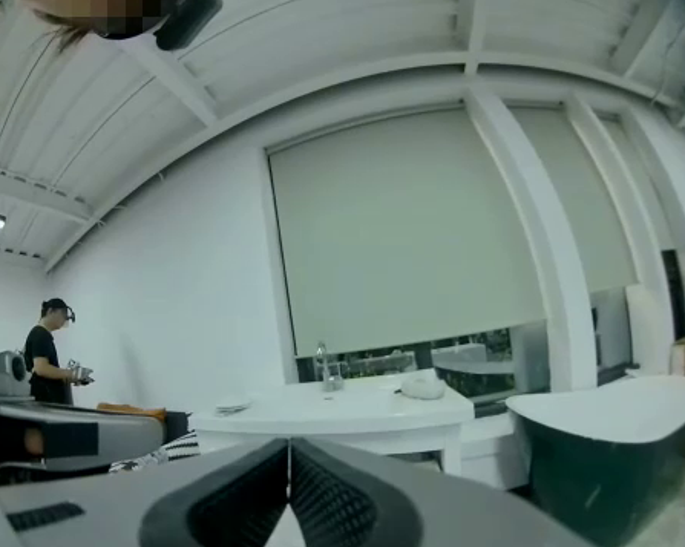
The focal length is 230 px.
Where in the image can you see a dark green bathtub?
[612,448]

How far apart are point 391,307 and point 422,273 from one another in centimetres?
26.6

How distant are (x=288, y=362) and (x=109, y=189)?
8.163 ft

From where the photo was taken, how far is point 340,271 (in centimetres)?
142.3

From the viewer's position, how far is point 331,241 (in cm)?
147.8

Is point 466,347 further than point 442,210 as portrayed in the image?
Yes

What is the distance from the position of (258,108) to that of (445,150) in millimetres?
1315

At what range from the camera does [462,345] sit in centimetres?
180.4

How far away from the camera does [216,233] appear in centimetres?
141.7

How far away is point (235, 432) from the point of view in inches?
24.46

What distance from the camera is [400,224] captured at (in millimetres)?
1447

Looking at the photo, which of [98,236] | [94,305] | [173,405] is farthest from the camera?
[98,236]

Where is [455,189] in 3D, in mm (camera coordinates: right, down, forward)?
(729, -547, 1459)

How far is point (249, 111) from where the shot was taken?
1459 mm

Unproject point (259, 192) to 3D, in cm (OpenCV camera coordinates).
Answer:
(-52.2, -54.9, 144.4)

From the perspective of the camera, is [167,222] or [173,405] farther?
[167,222]

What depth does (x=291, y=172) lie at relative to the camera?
5.395 feet

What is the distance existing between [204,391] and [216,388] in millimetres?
111
